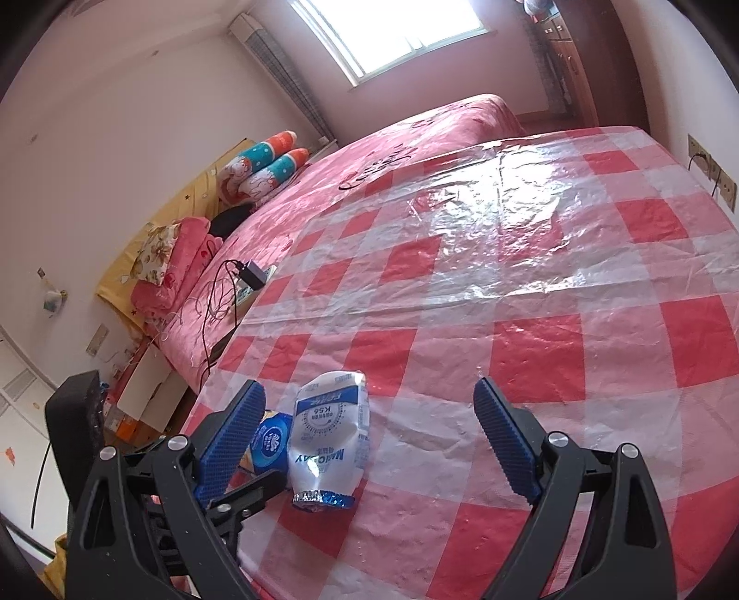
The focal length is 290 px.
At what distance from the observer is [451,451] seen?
0.434 ft

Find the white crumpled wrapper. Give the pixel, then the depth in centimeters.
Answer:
(330, 439), 15.3 centimeters

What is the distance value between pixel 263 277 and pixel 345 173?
0.65 meters

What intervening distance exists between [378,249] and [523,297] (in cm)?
18.1

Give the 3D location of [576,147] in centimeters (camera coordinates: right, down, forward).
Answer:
(24.8, -19.1, 23.8)

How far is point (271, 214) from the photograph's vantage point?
1387 mm

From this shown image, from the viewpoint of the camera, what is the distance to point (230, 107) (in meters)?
2.06

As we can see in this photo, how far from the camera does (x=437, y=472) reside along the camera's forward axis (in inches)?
5.03

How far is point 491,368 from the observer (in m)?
0.15

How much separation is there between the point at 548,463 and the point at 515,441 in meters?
0.01

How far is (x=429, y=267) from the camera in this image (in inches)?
9.65

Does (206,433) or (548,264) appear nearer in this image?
(206,433)

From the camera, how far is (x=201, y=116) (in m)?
1.85

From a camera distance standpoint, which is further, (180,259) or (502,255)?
(180,259)

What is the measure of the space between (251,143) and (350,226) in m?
2.60

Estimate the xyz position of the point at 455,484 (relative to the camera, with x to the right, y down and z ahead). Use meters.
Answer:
(0.042, 0.090, 0.118)

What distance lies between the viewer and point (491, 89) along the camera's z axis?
5.602ft

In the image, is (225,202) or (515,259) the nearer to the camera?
(515,259)
